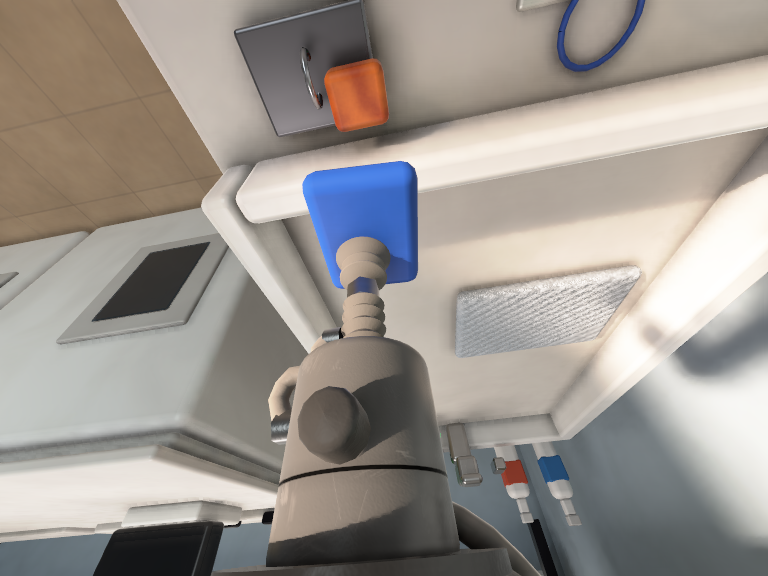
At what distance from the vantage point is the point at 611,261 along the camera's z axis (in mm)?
502

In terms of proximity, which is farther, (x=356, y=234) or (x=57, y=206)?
(x=57, y=206)

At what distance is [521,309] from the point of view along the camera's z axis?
547 mm

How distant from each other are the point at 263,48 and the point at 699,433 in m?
1.157

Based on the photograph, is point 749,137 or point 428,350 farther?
point 428,350

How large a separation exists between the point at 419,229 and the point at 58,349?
1.113 m

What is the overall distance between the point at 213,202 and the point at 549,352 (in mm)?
824

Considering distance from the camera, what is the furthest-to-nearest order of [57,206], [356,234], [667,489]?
[57,206] → [667,489] → [356,234]

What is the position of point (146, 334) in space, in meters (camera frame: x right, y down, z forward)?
(-0.680, 0.133, 0.775)

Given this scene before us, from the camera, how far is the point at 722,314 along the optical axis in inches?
23.06

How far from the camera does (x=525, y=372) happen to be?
0.822 metres

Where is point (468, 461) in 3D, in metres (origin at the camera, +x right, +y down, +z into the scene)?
(0.293, 0.602, 0.938)

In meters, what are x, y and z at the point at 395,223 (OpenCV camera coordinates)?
(0.005, -0.027, 0.111)

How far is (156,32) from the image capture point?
253 mm

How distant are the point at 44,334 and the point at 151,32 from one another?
3.661 feet

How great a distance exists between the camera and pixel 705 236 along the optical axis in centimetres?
44.2

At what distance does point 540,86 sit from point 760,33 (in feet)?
0.714

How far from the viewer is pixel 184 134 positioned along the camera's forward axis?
1.113 meters

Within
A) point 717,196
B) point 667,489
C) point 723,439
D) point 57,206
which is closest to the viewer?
point 717,196

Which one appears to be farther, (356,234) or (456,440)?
(456,440)

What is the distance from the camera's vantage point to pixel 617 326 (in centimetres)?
66.4

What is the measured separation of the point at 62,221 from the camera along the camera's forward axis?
53.51 inches

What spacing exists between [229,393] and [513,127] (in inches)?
33.16
